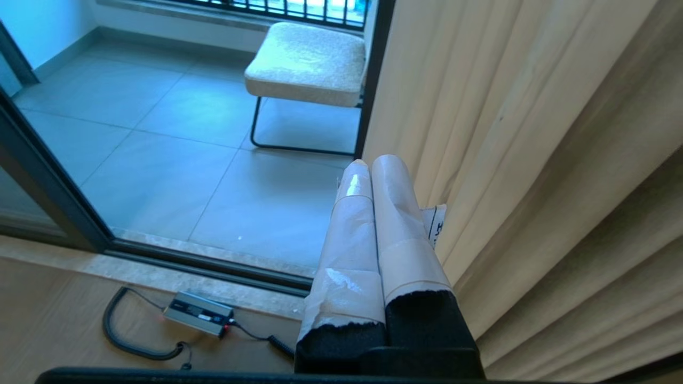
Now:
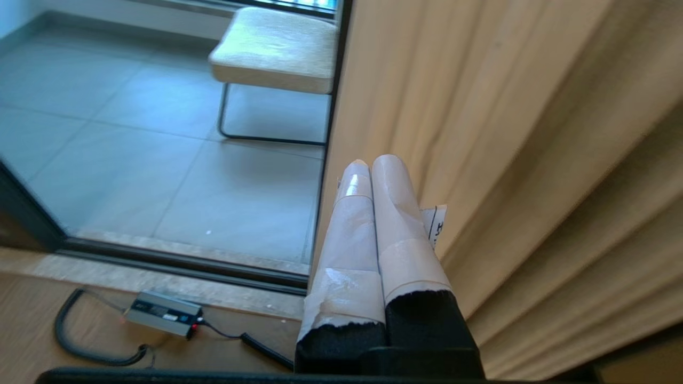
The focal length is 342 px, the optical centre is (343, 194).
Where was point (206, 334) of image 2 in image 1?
[237, 335]
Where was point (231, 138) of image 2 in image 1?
[262, 147]
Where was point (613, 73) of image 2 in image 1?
[607, 136]
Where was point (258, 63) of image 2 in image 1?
[289, 78]
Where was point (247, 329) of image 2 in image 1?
[274, 332]
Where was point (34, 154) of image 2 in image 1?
[85, 160]
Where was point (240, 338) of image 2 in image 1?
[268, 340]
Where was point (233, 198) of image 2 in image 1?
[263, 205]
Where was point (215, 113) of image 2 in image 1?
[248, 123]
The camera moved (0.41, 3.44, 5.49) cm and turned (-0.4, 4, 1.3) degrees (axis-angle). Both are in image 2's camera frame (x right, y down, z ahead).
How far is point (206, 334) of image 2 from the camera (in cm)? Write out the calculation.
Same point in image 1: (237, 335)
Lens distortion: small
Without the rotation = (237, 335) rotated by (0.4, -4, -1.3) degrees = (214, 338)
Parallax in x = 214 - 206 = 8 px, too small to triangulate
Depth by eye ~ 115.0 cm
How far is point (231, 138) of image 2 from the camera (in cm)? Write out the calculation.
Same point in image 1: (262, 147)
Lens distortion: small
Without the rotation = (262, 147) rotated by (0.4, -4, -1.3) degrees = (235, 146)
Parallax in y = 146 - 138 = 8 px, too small to triangulate
Depth by eye ~ 178.3 cm
